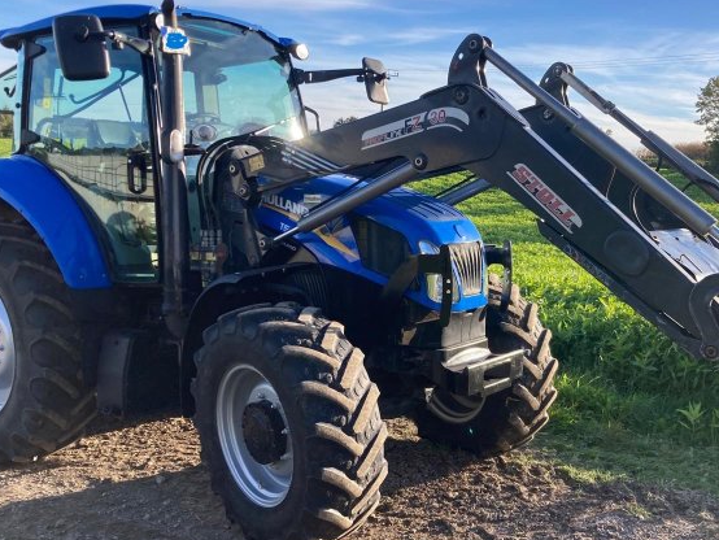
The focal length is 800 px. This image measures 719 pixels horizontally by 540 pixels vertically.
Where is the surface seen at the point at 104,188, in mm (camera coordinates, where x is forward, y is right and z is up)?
(4729, -1482, 472)

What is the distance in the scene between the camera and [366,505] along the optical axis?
3.41 metres

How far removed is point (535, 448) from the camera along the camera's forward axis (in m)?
4.99

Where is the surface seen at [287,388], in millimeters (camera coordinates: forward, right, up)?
(3395, -303, -502)

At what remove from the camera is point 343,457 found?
130 inches

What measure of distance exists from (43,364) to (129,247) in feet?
2.64

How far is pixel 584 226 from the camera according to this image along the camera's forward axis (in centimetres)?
347

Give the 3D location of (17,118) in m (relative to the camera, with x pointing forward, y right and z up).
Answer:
(5.20, -2.18, 0.96)

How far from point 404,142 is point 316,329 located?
3.39 ft

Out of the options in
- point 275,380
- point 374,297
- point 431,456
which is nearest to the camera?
point 275,380

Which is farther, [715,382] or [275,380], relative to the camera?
[715,382]

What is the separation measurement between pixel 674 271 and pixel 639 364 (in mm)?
2742

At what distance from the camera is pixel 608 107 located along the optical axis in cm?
435

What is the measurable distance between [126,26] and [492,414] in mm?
2991

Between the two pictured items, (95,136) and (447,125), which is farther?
(95,136)

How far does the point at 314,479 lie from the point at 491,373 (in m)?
1.09

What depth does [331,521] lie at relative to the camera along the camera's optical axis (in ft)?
10.9

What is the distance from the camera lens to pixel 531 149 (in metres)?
3.54

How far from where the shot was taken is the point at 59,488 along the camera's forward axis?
4532 mm

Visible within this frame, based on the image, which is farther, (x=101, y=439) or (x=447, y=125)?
(x=101, y=439)

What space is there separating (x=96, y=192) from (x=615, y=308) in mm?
4323

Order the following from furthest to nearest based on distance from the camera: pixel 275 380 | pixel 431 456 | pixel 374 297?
pixel 431 456
pixel 374 297
pixel 275 380

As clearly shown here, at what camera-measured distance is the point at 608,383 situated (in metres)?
5.94
